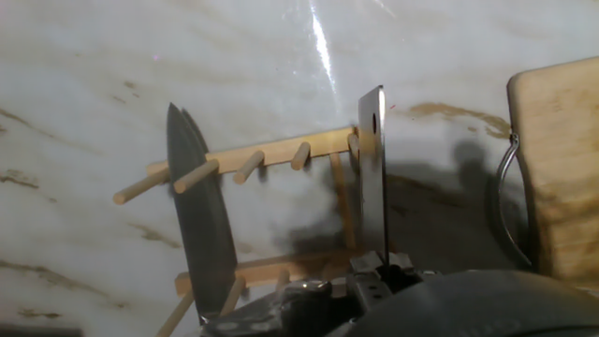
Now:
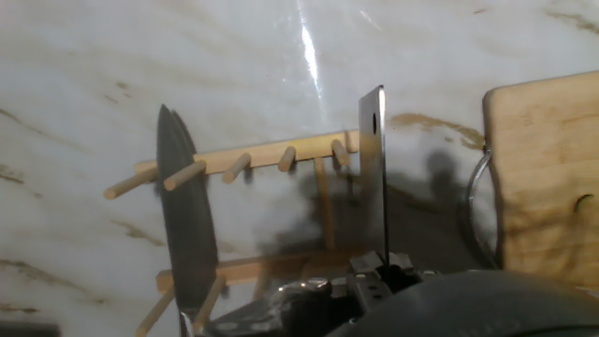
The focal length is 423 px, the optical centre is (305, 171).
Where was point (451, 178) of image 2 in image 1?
[481, 169]
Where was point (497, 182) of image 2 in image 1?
[526, 172]
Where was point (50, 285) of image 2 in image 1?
[69, 289]
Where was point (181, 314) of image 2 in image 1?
[201, 318]
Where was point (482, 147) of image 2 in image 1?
[509, 136]
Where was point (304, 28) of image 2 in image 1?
[314, 17]
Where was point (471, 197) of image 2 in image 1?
[500, 190]
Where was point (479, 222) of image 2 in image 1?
[511, 215]
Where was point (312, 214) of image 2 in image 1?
[329, 213]
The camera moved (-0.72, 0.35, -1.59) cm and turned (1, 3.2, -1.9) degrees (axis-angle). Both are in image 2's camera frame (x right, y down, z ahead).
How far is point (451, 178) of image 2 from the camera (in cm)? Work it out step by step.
Match in image 1: (481, 169)
Lens distortion: small
Without the rotation = (481, 169) rotated by (-1, -3.2, 1.9) degrees = (454, 182)
Shift in y = 182 - 178 = 4 px, too small to triangulate
Estimated depth ≈ 41.5 cm
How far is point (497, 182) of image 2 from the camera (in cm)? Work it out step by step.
Match in image 1: (526, 172)
Lens distortion: small
Without the rotation = (526, 172) rotated by (-1, -3.2, 1.9) degrees = (497, 186)
Shift in y = 186 - 182 = 4 px, too small to triangulate
Estimated depth ≈ 40.2 cm
